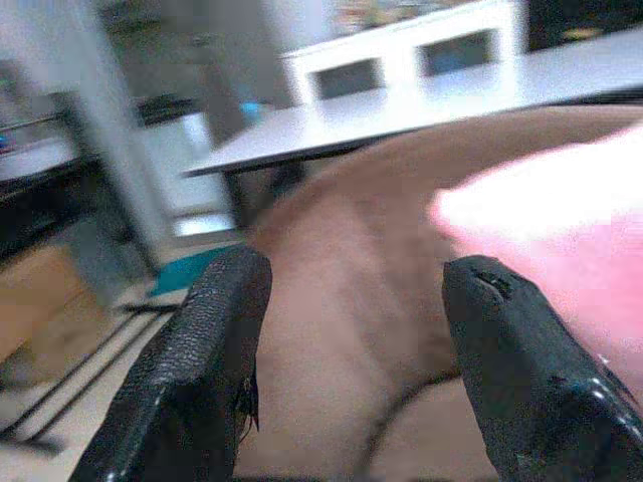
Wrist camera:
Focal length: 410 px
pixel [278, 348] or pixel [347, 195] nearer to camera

pixel [278, 348]

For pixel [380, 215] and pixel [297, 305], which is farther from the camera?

pixel [380, 215]

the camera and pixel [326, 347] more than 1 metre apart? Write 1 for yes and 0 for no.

0

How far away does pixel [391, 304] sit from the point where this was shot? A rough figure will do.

0.59 metres

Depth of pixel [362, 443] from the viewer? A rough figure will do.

0.54 metres

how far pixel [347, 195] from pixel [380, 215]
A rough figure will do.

0.06 metres

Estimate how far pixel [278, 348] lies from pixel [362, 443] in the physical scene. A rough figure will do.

0.19 metres

